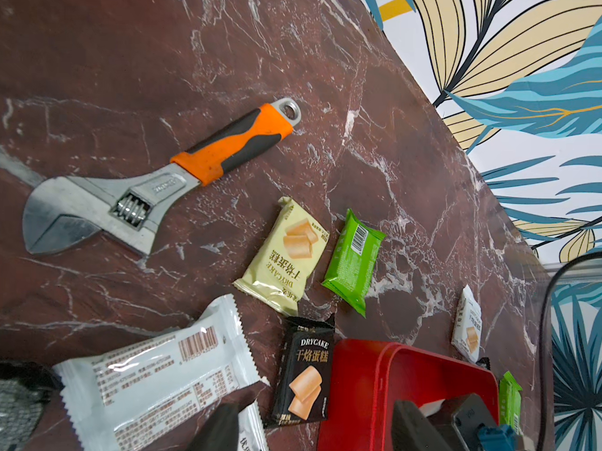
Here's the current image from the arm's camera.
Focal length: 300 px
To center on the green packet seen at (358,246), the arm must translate right.
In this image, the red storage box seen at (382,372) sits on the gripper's right.
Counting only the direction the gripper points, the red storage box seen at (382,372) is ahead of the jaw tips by 3.5 inches.
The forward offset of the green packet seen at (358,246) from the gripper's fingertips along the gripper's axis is 7.2 inches.
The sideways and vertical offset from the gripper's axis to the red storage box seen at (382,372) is 1.9 inches right and 3.3 inches down.
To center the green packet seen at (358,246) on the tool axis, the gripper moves 1.6 inches right and 1.5 inches down.
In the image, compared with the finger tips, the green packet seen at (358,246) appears higher.
